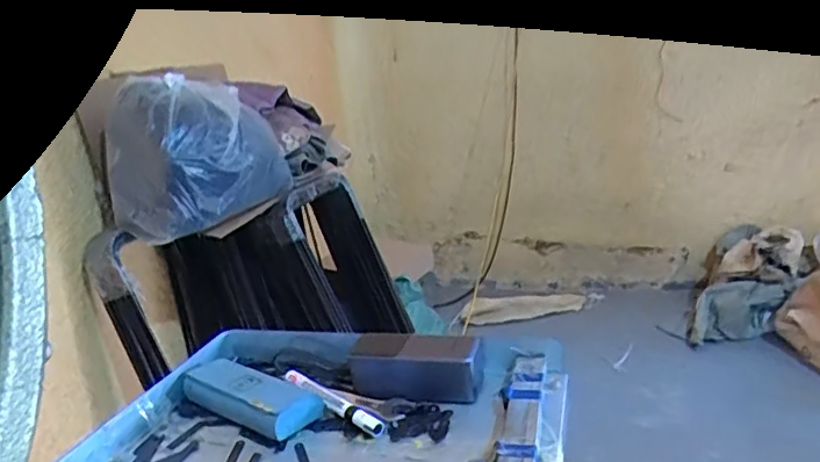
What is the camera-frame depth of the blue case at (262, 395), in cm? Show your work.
Edge pixels: (190, 369), (309, 424)
True size parallel to the image plane ≈ 13.4 cm
Size in pixels = √((309 - 190)² + (424 - 369)²) = 131 px
Focal length ≈ 650 px
Depth = focal length · true size / size in pixels = 650 · 13.4 / 131 = 66.5 cm
